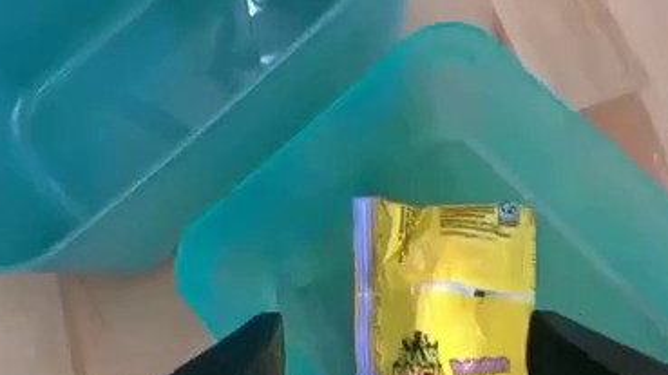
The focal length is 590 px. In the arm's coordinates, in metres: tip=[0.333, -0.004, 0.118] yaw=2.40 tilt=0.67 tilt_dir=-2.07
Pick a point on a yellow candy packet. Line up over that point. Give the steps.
Yellow candy packet: pixel (442, 308)
Spot straight below the gripper: (442, 370)
Error right in the image ≈ 0.001 m
Error up in the image ≈ 0.021 m
Image right, in the arm's axes = (cos(yaw), sin(yaw)) = (cos(2.40), sin(2.40)) = (-0.737, 0.675)
Image up, in the arm's axes = (-sin(yaw), cos(yaw)) = (-0.675, -0.737)
Move = error right × image right + error up × image up = 0.001 × (-0.737, 0.675) + 0.021 × (-0.675, -0.737) = (-0.015, -0.015) m
New position = tip + move = (0.333, -0.004) + (-0.015, -0.015) = (0.318, -0.019) m
Distance to move = √((-0.015)² + (-0.015)²) = 0.021 m
Already lined up (within 0.02 m)? 0.021 ≥ 0.02, so no
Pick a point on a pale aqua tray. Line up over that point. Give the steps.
Pale aqua tray: pixel (638, 274)
Spot straight below the gripper: (442, 370)
Error right in the image ≈ 0.070 m
Error up in the image ≈ 0.033 m
Image right, in the arm's axes = (cos(yaw), sin(yaw)) = (cos(2.40), sin(2.40)) = (-0.737, 0.675)
Image up, in the arm's axes = (-sin(yaw), cos(yaw)) = (-0.675, -0.737)
Move = error right × image right + error up × image up = 0.070 × (-0.737, 0.675) + 0.033 × (-0.675, -0.737) = (-0.074, 0.023) m
New position = tip + move = (0.333, -0.004) + (-0.074, 0.023) = (0.259, 0.019) m
Distance to move = √((-0.074)² + 0.023²) = 0.077 m
Already lined up (within 0.02 m)? 0.077 ≥ 0.02, so no
